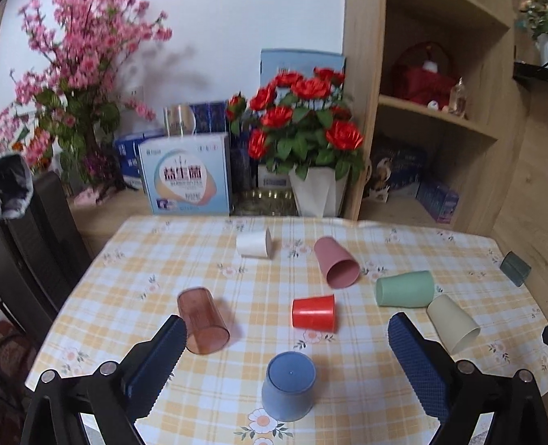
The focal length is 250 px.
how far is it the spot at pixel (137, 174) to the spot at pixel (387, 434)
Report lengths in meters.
approximately 1.133 m

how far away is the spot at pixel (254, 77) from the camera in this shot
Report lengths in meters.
approximately 0.813 m

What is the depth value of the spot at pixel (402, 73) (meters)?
approximately 0.649 m

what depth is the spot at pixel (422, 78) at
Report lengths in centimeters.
approximately 60.8 cm

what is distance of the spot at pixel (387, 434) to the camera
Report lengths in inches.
approximately 8.9 in

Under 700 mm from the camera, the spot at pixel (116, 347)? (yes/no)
yes

